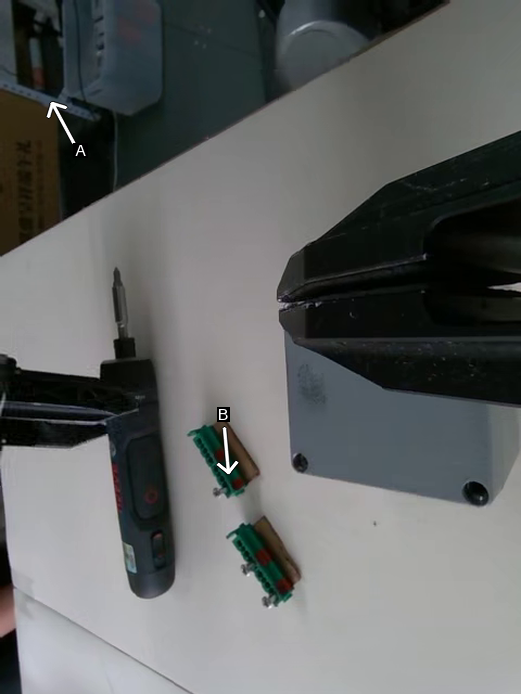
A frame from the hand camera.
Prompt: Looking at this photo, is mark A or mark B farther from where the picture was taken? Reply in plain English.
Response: Mark A is more distant.

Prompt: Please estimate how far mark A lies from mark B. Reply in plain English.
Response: Close to 1420 mm.

